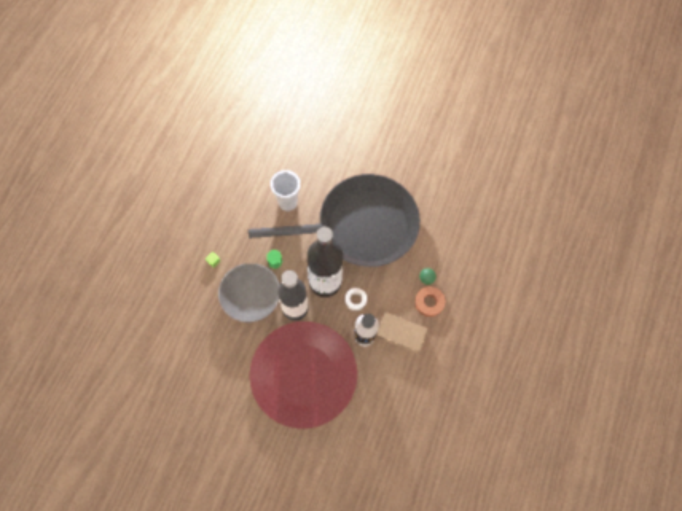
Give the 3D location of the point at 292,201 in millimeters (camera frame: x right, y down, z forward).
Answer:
(-114, -127, 1446)

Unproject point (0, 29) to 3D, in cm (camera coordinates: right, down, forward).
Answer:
(-90.6, -60.2, 166.6)

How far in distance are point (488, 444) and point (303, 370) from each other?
0.439m

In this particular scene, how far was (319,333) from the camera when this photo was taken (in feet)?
4.529

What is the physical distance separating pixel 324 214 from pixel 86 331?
23.94 inches

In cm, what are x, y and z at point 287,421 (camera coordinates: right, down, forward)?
(-11.6, 35.9, 130.8)

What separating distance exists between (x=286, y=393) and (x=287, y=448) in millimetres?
116

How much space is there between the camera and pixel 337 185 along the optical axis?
1.478 metres

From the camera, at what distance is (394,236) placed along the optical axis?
1479mm

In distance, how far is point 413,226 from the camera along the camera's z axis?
1.464m

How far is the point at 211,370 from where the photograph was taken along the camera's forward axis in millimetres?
1363

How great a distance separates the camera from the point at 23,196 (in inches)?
59.05

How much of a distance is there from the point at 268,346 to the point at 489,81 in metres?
0.912

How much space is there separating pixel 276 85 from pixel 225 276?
552 mm

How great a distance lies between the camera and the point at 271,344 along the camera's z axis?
53.90 inches

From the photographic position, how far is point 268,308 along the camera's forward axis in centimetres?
140.1

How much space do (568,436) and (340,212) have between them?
2.409 ft

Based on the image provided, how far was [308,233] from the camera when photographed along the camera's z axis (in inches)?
56.62
